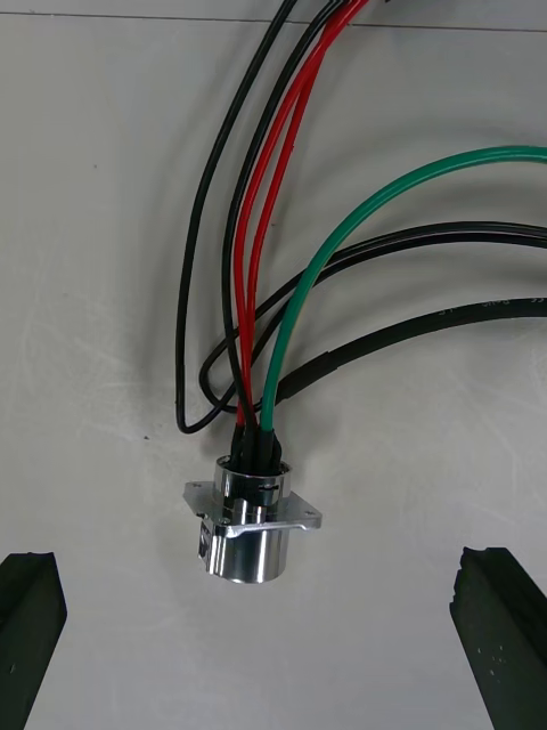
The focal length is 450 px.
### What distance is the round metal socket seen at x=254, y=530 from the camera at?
around 111 mm

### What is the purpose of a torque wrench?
A torque wrench is used to tighten a fastener to a specified torque.

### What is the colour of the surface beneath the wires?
Light grey

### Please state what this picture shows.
The picture shows a shiny metal connector with a flange and several attached wires, lying on a plain surface between two dark gripper fingers.

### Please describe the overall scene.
A cylindrical metal connector with a flat mounting flange rests on a smooth, pale surface. Black, red and green wires extend from its upper end and curve towards the top and right edges of the view. Two dark gripper fingers are visible at the lower left and lower right corners.

